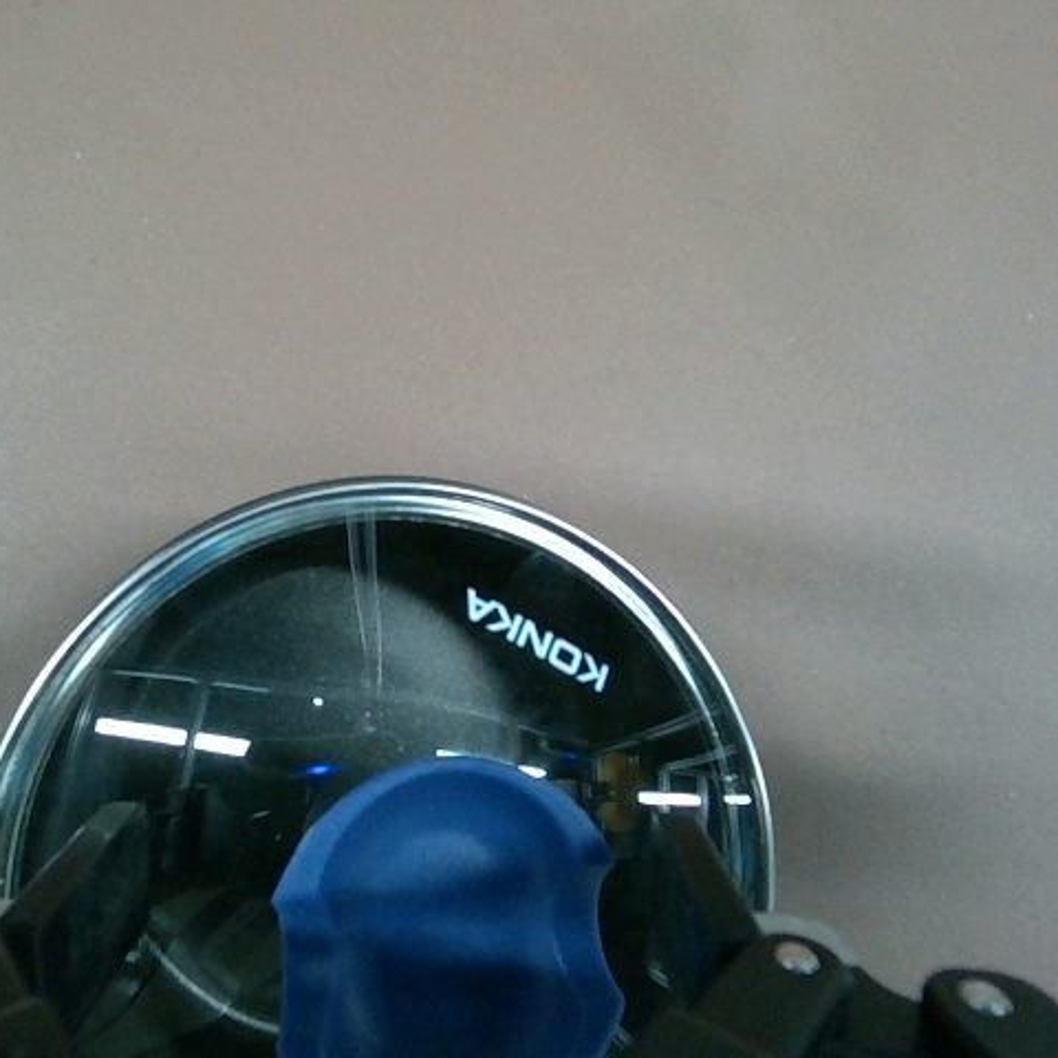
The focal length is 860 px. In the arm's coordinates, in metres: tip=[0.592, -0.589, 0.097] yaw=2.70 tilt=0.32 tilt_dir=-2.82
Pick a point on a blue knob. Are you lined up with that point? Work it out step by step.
Blue knob: at (448, 904)
Spot straight below the gripper: (400, 861)
Offset right in the image ≈ 0.005 m
Offset up in the image ≈ -0.004 m
Image right, in the arm's axes = (cos(yaw), sin(yaw)) = (cos(2.70), sin(2.70)) = (-0.904, 0.427)
Image up, in the arm's axes = (-sin(yaw), cos(yaw)) = (-0.427, -0.904)
Move = offset right × image right + offset up × image up = 0.005 × (-0.904, 0.427) + (-0.004) × (-0.427, -0.904) = (-0.003, 0.006) m
Target = tip + move = (0.592, -0.589) + (-0.003, 0.006) = (0.589, -0.583) m
Length of the move = √((-0.003)² + 0.006²) = 0.007 m
Lined up (within 0.02 m)? 0.007 < 0.02, so yes
